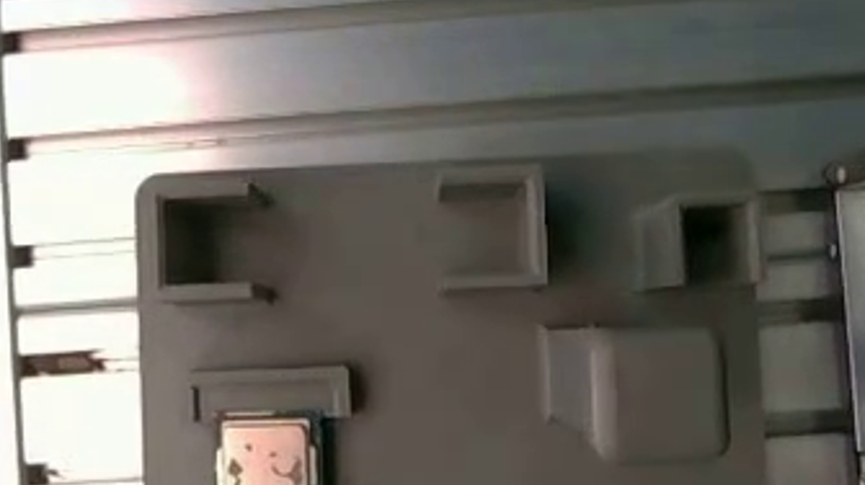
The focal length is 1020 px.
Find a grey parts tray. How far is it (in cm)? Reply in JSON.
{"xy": [504, 354], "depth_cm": 35.9}
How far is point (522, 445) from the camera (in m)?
0.36
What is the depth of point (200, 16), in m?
0.38
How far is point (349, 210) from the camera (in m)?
0.36
